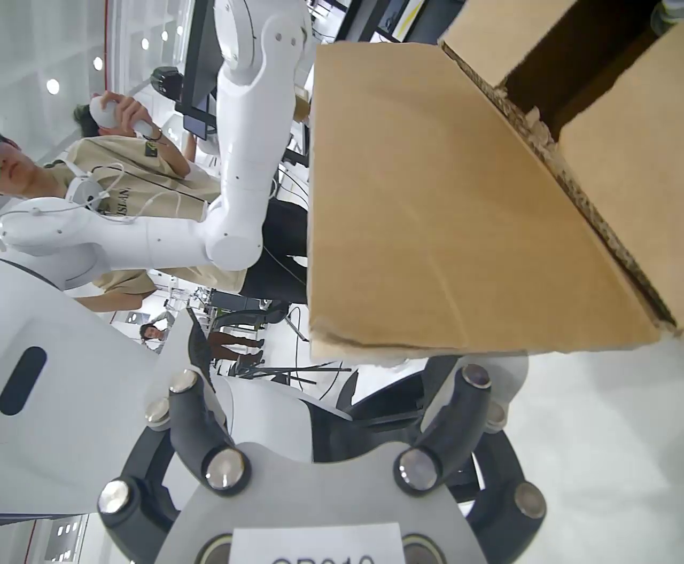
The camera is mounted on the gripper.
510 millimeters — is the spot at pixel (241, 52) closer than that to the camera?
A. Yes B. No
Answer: A
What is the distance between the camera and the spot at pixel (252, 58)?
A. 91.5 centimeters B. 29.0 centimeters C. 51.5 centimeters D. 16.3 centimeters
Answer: B
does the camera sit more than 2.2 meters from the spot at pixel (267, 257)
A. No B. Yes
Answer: A
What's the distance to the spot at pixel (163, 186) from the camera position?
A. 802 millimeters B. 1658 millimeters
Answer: A
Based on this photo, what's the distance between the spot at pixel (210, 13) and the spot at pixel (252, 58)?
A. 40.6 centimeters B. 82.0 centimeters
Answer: A
